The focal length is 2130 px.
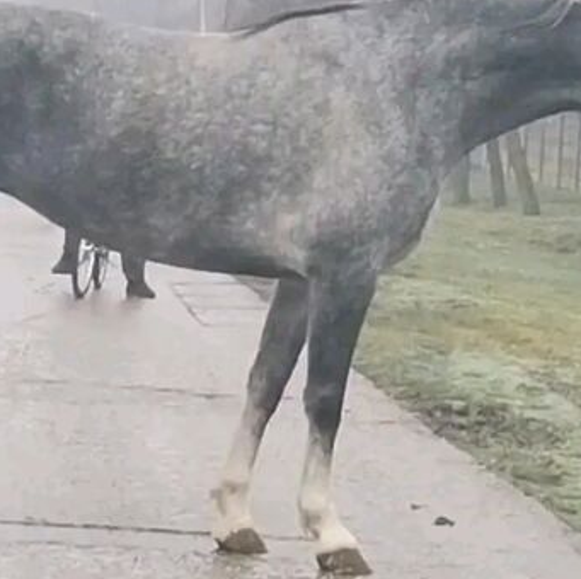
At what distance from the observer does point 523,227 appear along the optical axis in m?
33.8

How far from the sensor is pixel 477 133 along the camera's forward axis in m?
6.97

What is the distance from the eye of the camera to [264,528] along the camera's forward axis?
23.8 ft

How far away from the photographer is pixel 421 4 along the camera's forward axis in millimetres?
6857

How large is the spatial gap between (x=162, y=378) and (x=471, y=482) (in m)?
2.57

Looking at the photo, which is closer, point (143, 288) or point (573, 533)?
point (573, 533)

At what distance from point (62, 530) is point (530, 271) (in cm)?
1733

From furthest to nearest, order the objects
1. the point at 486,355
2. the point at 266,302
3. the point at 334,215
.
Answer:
the point at 266,302 → the point at 486,355 → the point at 334,215

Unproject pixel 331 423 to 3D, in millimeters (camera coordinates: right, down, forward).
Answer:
(130, 425, 6815)

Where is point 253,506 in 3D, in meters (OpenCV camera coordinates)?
(-0.13, 0.77, 7.60)

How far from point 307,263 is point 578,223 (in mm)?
28609

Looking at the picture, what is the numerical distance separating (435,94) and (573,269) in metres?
20.2

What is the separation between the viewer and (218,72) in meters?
6.70

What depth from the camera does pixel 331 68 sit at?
6.71m

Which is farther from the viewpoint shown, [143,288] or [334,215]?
[143,288]

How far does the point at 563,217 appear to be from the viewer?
120 ft

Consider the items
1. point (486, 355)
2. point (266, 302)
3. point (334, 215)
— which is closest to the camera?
point (334, 215)

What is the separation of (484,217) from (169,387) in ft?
85.6

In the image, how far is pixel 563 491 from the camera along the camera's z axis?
8.26 m

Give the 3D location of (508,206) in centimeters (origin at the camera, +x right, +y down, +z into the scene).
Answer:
(409, -155, 4029)

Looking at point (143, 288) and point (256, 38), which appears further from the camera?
point (143, 288)

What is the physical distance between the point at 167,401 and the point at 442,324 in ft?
15.6

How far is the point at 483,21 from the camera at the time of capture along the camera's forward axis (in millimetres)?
6859
